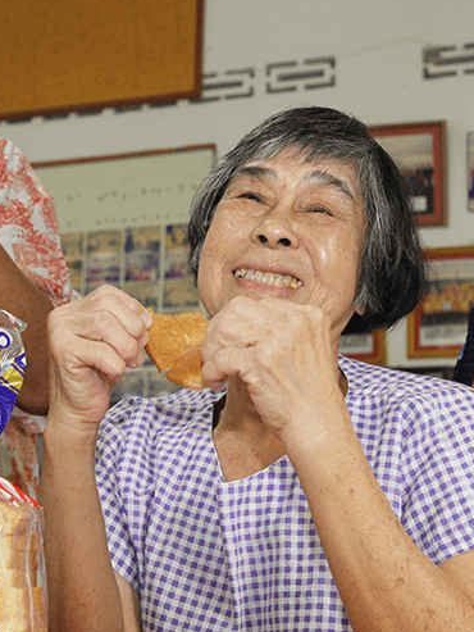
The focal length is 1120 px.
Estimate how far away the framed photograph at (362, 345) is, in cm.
366.6
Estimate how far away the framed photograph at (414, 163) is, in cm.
361.1
